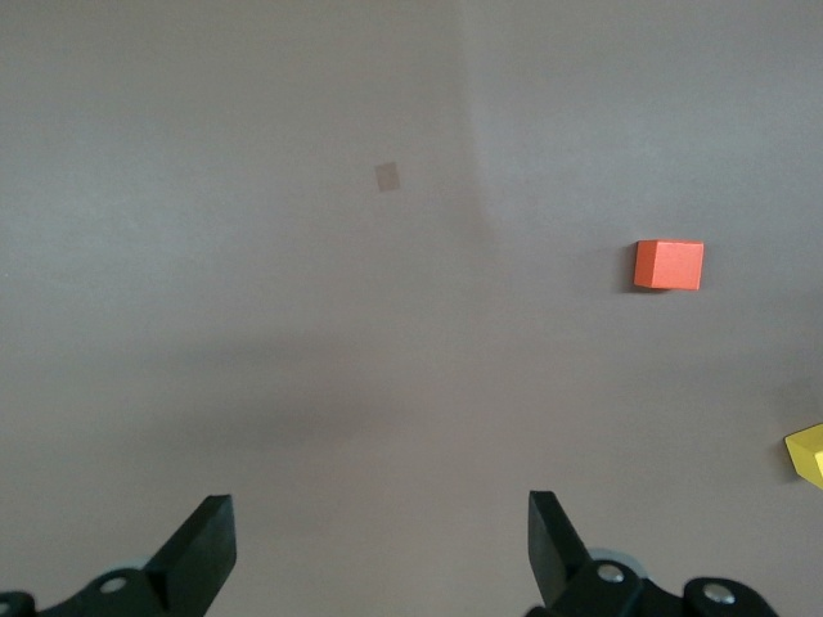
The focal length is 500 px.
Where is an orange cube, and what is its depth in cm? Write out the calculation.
Pixel: (669, 265)
Edge pixels: (668, 239), (668, 289)
Apparent size = 289 - 239 = 50 px
Actual size ~ 5.1 cm
Distance = focal length * actual size / apparent size = 500 * 5.1 / 50 = 51.0 cm
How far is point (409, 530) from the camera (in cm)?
60.2
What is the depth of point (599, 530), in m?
0.59
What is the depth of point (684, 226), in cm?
54.3
